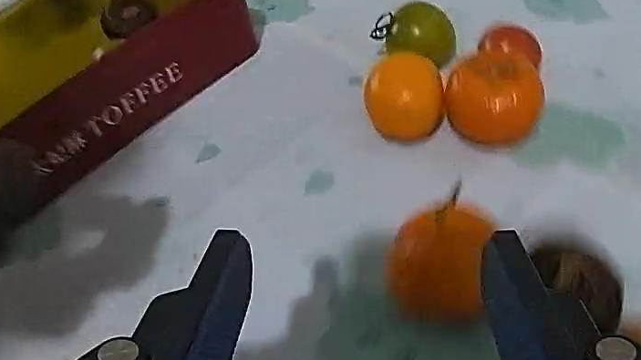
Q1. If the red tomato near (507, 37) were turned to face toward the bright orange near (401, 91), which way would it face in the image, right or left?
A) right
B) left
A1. B) left

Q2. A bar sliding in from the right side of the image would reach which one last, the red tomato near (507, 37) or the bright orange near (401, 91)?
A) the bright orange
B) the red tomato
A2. A) the bright orange

